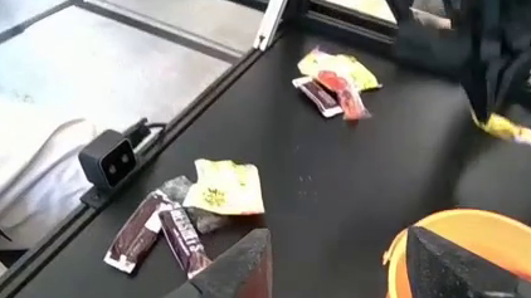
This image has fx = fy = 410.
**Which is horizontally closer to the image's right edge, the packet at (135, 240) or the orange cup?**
the orange cup

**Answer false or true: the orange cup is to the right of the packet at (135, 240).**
true

